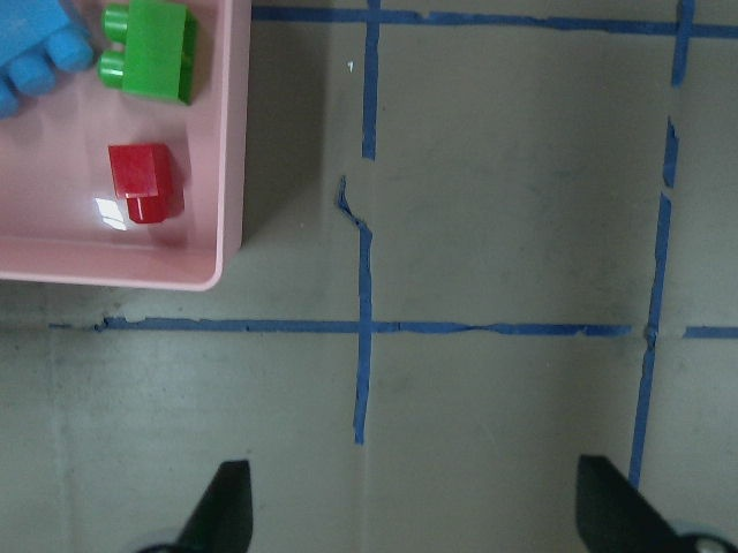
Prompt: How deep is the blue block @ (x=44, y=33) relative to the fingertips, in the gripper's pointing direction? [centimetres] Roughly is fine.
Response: approx. 22 centimetres

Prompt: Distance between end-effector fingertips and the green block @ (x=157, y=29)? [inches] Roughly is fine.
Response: approx. 13 inches

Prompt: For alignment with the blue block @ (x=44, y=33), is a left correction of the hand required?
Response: yes

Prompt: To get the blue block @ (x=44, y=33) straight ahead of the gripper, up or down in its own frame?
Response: up

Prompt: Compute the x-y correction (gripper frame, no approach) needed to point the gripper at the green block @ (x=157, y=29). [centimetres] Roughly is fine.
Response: left: 16 centimetres, up: 21 centimetres

